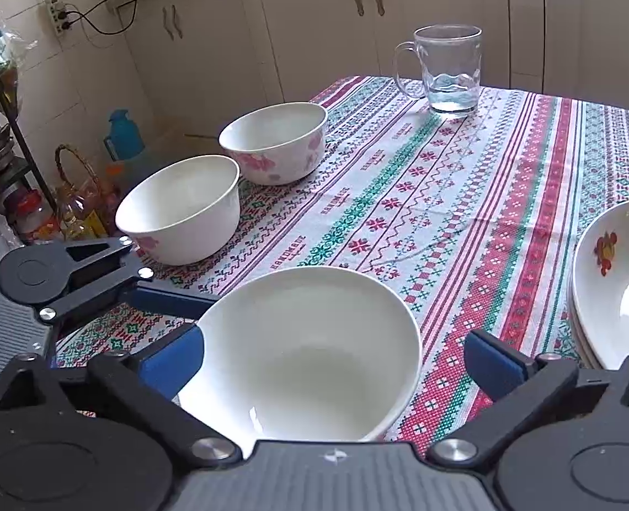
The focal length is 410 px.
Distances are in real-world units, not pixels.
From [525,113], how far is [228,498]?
19.47 inches

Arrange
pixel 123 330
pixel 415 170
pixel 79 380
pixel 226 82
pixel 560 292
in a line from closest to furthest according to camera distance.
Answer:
pixel 79 380, pixel 560 292, pixel 123 330, pixel 415 170, pixel 226 82

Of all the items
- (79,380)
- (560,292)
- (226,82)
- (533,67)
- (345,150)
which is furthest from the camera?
(226,82)

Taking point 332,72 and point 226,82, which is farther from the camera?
point 226,82

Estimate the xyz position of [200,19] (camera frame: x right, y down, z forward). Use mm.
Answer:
(-425, -846, 1275)

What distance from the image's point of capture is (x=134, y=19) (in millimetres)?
1438

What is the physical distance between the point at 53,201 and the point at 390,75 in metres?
1.20

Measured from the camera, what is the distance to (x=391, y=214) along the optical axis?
327 mm

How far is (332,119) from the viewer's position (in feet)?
1.61

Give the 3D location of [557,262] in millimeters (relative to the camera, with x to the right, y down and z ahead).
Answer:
(167, 6, 248)

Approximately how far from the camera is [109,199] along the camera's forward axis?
1.41m

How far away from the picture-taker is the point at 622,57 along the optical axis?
2.172 ft

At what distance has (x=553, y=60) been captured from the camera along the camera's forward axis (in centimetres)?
77.7

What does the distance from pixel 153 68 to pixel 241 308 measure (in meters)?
1.77

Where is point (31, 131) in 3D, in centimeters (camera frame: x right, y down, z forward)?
(-117.1, -48.6, 133.7)

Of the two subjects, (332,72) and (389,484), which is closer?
(389,484)

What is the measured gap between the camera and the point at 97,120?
5.127ft

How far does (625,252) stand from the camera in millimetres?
207

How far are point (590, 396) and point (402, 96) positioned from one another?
1.676 ft

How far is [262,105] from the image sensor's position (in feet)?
4.62

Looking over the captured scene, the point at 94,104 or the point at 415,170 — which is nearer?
the point at 415,170

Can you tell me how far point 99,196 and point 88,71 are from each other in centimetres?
60.5

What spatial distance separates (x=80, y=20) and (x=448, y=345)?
1.86 metres
